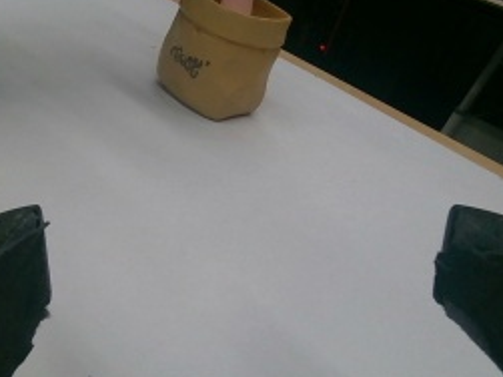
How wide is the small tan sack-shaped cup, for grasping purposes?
Roughly 7.6 centimetres.
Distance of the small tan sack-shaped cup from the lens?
Roughly 28.6 centimetres.
